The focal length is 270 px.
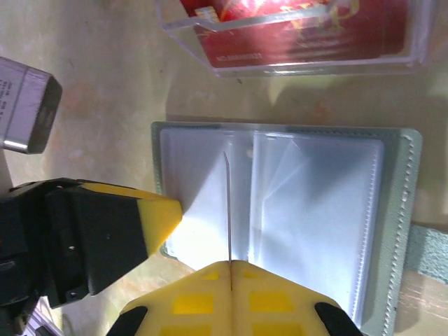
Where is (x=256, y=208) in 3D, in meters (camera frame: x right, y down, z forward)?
(0.017, 0.023, 0.154)

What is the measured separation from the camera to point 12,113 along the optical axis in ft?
0.417

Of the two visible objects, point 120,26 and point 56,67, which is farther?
point 56,67

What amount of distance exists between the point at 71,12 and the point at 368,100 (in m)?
0.265

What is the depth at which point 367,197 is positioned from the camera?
12.0cm

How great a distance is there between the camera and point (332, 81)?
0.421 feet

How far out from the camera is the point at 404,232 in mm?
116

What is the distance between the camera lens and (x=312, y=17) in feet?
0.341

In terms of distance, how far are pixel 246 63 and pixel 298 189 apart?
0.231ft

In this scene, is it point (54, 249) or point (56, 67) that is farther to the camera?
point (56, 67)

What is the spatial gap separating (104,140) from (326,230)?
0.204m

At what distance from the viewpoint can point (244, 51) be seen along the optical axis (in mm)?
134

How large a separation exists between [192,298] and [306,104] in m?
0.106

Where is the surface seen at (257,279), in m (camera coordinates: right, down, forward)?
(0.009, 0.031, 0.076)

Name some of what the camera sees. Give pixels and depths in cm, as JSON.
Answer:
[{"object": "sleeves", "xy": [315, 210], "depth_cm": 13.5}]

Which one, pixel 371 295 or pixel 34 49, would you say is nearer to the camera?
pixel 371 295

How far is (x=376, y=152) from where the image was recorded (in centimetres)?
11.5

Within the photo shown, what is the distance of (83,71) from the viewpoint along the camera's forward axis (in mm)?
250
